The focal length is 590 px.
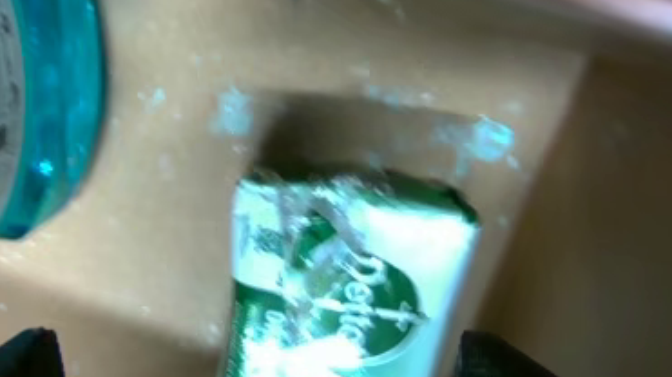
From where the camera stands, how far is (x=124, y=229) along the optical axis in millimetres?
170

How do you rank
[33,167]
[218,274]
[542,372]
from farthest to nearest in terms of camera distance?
[218,274] → [33,167] → [542,372]

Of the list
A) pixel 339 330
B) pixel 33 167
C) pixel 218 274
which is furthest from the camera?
pixel 218 274

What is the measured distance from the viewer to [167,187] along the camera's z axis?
16.6 centimetres

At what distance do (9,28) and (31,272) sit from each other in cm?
9.7

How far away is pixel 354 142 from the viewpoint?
0.16 metres

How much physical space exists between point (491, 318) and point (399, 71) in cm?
6.9

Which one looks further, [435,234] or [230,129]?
[230,129]

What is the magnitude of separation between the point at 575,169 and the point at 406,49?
0.05 m

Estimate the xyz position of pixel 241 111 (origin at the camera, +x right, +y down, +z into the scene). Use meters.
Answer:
(-0.026, -0.021, 0.159)

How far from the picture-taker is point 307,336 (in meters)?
0.14

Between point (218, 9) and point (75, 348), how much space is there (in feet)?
0.39

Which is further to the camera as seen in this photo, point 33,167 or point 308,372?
point 308,372

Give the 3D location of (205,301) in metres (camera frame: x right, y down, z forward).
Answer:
(-0.040, 0.034, 0.177)

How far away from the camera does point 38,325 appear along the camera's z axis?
181 mm

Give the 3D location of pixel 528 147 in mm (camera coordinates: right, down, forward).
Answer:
(49, -11, 161)

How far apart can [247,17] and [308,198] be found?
52 millimetres

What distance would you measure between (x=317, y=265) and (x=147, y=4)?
82mm

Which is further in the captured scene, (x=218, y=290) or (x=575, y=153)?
(x=218, y=290)

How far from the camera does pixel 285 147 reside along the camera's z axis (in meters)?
0.16

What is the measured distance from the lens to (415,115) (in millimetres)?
159

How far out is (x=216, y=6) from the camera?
5.90 inches

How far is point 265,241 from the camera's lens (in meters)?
0.14
